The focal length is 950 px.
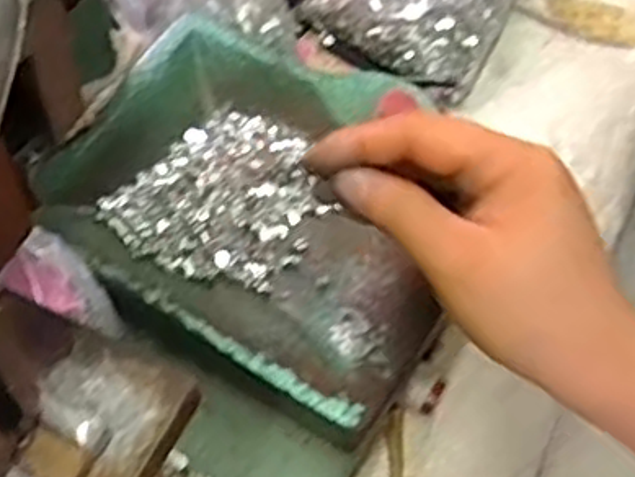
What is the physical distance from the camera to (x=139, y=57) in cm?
49.2

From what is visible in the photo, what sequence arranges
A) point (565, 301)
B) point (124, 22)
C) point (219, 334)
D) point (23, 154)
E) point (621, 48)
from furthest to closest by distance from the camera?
point (621, 48) → point (124, 22) → point (23, 154) → point (219, 334) → point (565, 301)

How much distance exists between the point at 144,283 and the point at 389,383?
0.378 ft

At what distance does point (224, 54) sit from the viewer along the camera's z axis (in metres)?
0.50

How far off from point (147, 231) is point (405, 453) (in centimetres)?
16.0

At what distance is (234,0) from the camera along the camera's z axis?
569 millimetres

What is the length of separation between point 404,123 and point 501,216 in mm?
51

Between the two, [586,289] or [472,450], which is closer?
[586,289]

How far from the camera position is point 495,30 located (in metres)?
0.61

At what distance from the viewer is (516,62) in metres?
0.62

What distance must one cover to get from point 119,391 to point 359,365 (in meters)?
0.16

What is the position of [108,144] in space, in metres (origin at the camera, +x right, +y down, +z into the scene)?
(-0.104, -0.047, 0.465)

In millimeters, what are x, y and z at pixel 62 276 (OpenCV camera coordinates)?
(-109, 17, 403)

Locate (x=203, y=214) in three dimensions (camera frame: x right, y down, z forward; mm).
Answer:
(-54, -11, 448)

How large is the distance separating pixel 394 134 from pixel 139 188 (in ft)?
0.49

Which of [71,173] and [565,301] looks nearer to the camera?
[565,301]

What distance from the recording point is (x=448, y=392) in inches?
18.25

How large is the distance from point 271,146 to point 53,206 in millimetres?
111

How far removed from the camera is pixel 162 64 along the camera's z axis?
1.614 feet

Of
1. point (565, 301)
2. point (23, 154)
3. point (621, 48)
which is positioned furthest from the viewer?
point (621, 48)

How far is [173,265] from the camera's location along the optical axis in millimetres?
429

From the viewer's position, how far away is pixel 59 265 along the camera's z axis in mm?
405

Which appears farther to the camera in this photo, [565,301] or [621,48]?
[621,48]
